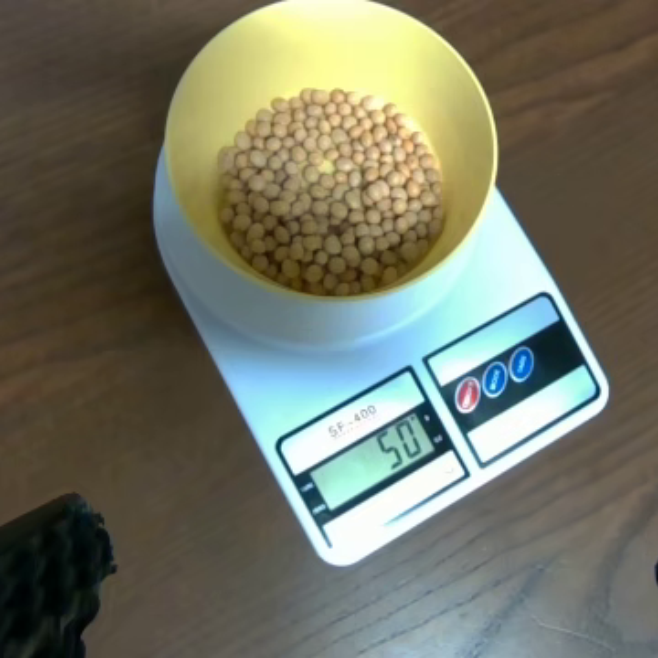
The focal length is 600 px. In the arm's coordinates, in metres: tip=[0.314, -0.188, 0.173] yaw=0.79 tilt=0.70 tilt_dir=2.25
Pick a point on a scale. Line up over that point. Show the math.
Scale: at (403, 421)
Going straight down, the gripper lands at: (347, 499)
Error right in the picture: about 0.022 m
Error up in the picture: about 0.033 m
Picture right, in the arm's axes = (cos(yaw), sin(yaw)) = (cos(0.79), sin(0.79)) = (0.704, 0.710)
Picture up, in the arm's axes = (-sin(yaw), cos(yaw)) = (-0.710, 0.704)
Move = error right * picture right + error up * picture up = 0.022 * (0.704, 0.710) + 0.033 * (-0.710, 0.704) = (-0.008, 0.039) m
Target = tip + move = (0.314, -0.188) + (-0.008, 0.039) = (0.306, -0.149) m
Length of the move = sqrt((-0.008)^2 + 0.039^2) = 0.040 m
Lined up before the move (within 0.02 m)? 0.040 >= 0.02, so no
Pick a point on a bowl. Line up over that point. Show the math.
Bowl: at (329, 110)
Going straight down, the gripper lands at: (347, 499)
Error right in the picture: about -0.013 m
Error up in the picture: about 0.161 m
Picture right, in the arm's axes = (cos(yaw), sin(yaw)) = (cos(0.79), sin(0.79)) = (0.704, 0.710)
Picture up, in the arm's axes = (-sin(yaw), cos(yaw)) = (-0.710, 0.704)
Move = error right * picture right + error up * picture up = -0.013 * (0.704, 0.710) + 0.161 * (-0.710, 0.704) = (-0.123, 0.104) m
Target = tip + move = (0.314, -0.188) + (-0.123, 0.104) = (0.191, -0.084) m
Length of the move = sqrt((-0.123)^2 + 0.104^2) = 0.161 m
Lined up before the move (within 0.02 m)? 0.161 >= 0.02, so no
